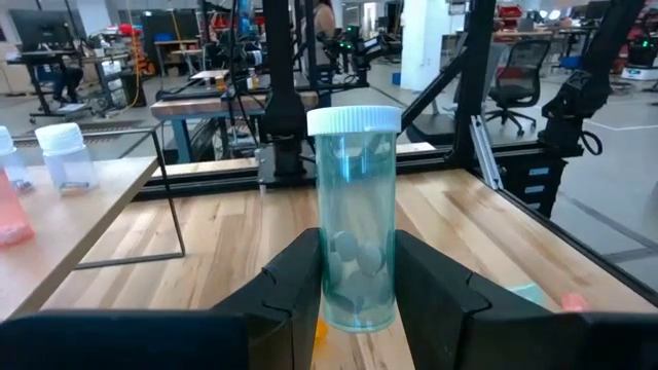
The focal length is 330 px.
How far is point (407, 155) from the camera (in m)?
0.74
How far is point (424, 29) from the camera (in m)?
4.82
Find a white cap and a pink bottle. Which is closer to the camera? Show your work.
White cap: at (355, 118), depth ≈ 8.8 cm
Pink bottle: at (16, 231), depth ≈ 24.1 cm
Comparison: 8.8 < 24.1
Closer: white cap
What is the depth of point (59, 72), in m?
4.52
